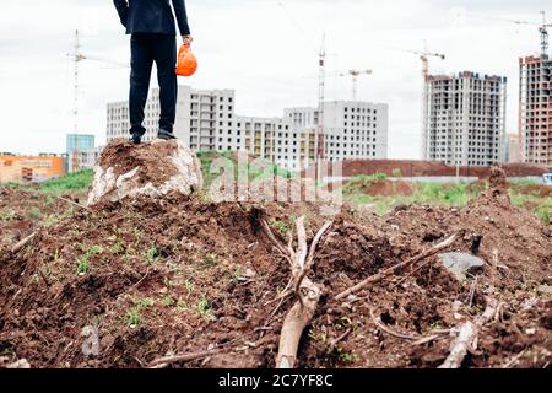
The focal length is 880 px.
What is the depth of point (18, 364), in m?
4.570
